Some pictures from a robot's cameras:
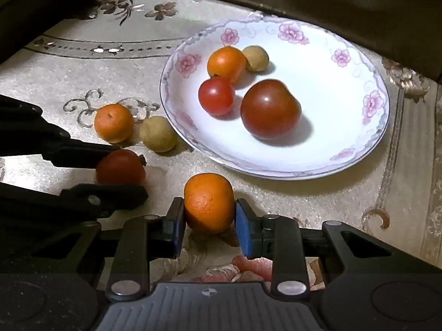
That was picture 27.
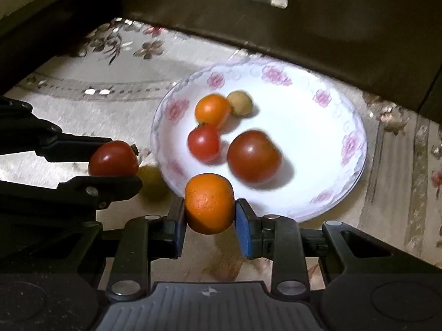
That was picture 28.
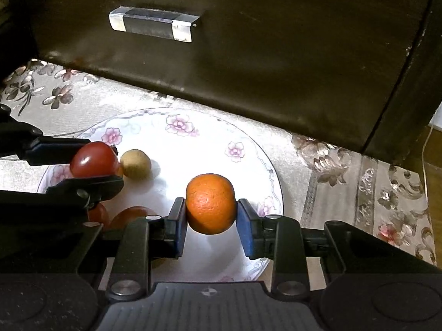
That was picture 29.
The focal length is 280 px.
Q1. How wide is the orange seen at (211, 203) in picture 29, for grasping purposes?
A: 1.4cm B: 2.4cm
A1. B

